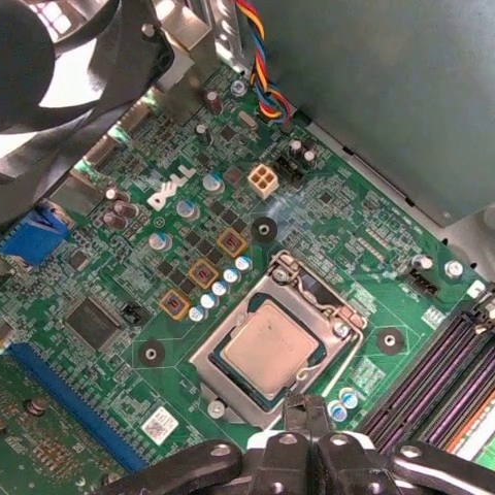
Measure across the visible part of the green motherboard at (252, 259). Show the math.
True size ~ 16.2 cm
Edge pixels: (111, 426), (340, 156)
Size in pixels = sqrt((340 - 111)**2 + (426 - 156)**2) = 354 px
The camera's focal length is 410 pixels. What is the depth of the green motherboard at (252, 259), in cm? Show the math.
Depth = focal length * true size / size in pixels = 410 * 16.2 / 354 = 18.8 cm
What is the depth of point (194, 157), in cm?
19.6
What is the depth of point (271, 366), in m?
0.18
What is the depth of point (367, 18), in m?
0.12
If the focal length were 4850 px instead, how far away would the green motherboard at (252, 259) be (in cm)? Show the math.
Depth = focal length * true size / size in pixels = 4850 * 16.2 / 354 = 221.9 cm
